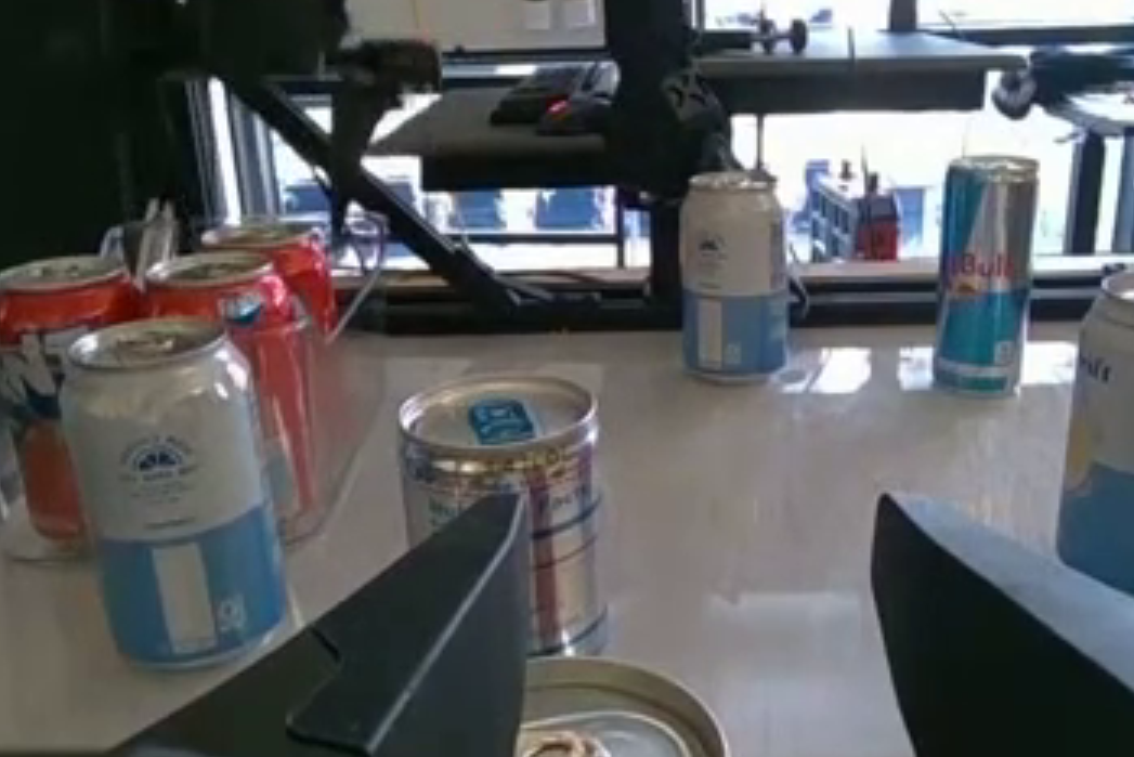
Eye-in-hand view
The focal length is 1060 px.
### Suppose a bug flipped the camera feed horizontally. Would the red can seen at 66,294 then show up to the left or right of the silver can seen at 502,433?
A. right
B. left
A

### Suppose the silver can seen at 502,433 gets towed away from the red can seen at 66,294. Which side of the silver can seen at 502,433 is at the front, right or left?
A. right
B. left
A

### If a spotlight crossed the photo starting at the left edge, would it light the blue can seen at 992,186 before or after lighting the centre?
A. after
B. before
A

